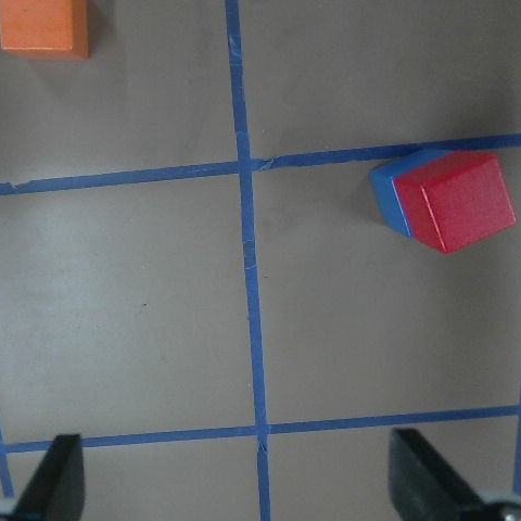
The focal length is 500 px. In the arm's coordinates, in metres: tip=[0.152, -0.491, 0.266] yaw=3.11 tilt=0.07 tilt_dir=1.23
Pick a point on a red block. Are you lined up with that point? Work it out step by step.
Red block: at (455, 198)
Spot straight below the gripper: (216, 272)
Offset right in the image ≈ 0.148 m
Offset up in the image ≈ 0.065 m
Image right, in the arm's axes = (cos(yaw), sin(yaw)) = (cos(3.11), sin(3.11)) = (-1.000, 0.032)
Image up, in the arm's axes = (-sin(yaw), cos(yaw)) = (-0.032, -1.000)
Move = offset right × image right + offset up × image up = 0.148 × (-1.000, 0.032) + 0.065 × (-0.032, -1.000) = (-0.150, -0.060) m
Target = tip + move = (0.152, -0.491) + (-0.150, -0.060) = (0.002, -0.551) m
Distance to move = √((-0.150)² + (-0.060)²) = 0.162 m
Lined up (within 0.02 m)? 0.162 ≥ 0.02, so no
